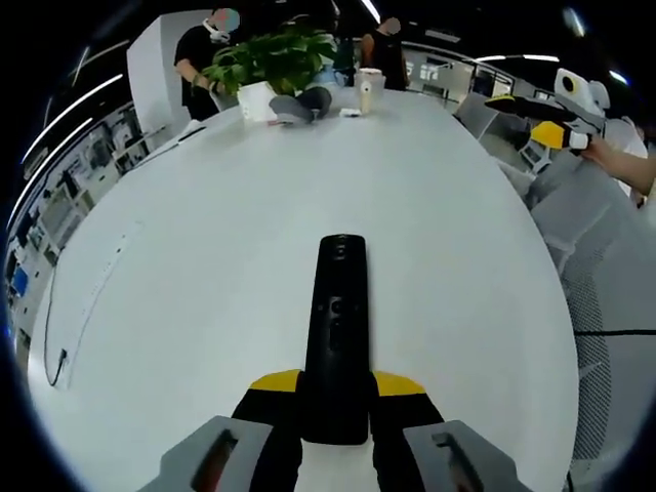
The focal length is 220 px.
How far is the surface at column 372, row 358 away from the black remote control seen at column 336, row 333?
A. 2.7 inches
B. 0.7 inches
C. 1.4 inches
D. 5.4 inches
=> C. 1.4 inches
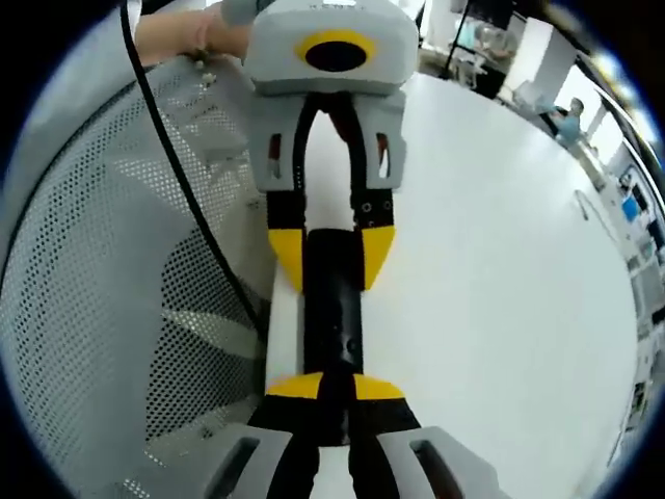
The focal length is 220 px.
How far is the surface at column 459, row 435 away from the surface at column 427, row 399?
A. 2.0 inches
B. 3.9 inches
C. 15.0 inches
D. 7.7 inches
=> A. 2.0 inches
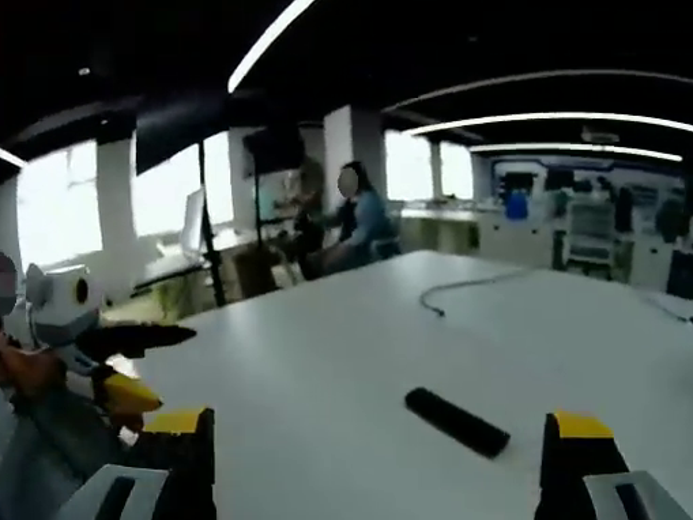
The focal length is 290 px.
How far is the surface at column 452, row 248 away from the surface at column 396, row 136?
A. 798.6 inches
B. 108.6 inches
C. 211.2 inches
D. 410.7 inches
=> B. 108.6 inches
